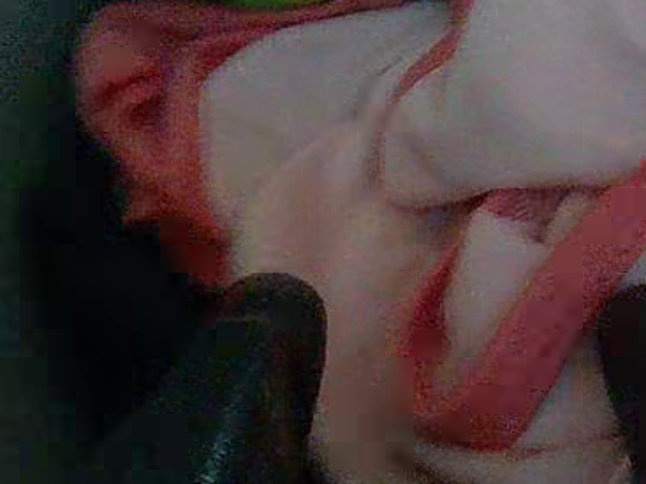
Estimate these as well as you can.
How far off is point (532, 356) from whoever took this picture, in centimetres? 9.4 centimetres
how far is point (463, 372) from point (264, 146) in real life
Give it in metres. 0.067 metres
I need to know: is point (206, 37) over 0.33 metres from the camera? no
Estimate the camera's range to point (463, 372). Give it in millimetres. 99 millimetres
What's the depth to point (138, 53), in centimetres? 15.9 centimetres
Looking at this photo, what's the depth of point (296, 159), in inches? 5.4 inches
